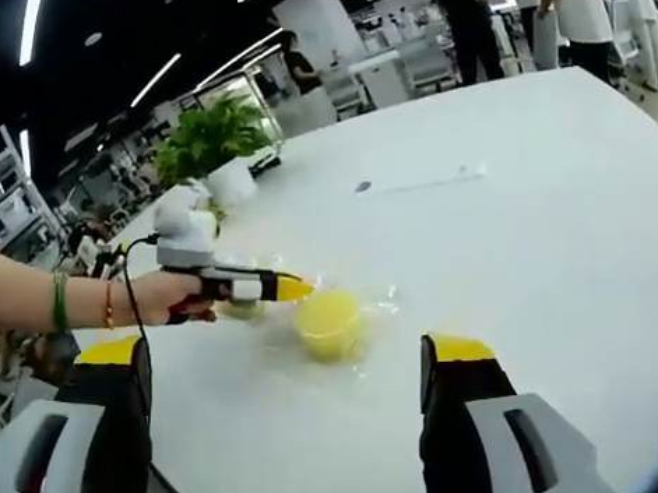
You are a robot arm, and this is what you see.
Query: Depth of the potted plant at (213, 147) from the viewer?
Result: 29.1 inches
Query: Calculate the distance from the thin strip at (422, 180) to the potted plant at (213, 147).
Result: 22.2 inches
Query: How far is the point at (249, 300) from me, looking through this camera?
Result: 12.8 inches
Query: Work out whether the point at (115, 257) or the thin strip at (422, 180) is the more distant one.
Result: The point at (115, 257)
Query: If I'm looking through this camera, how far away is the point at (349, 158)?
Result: 30.1 inches
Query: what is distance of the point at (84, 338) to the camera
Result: 22.4 inches
